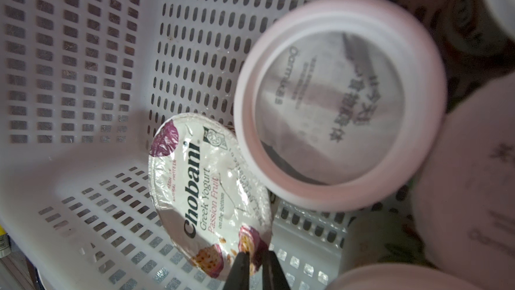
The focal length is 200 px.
**Question:** lateral delta fingertips to the tilted Chobani cup
[A] 1.0 in to the right
[B] 1.0 in to the left
**Answer:** B

**Question:** How far forward, along the gripper's axis, is the tilted Chobani cup from the tips of the jaws?
[A] 2.4 in
[B] 11.4 in
[C] 1.1 in
[D] 5.2 in
**Answer:** C

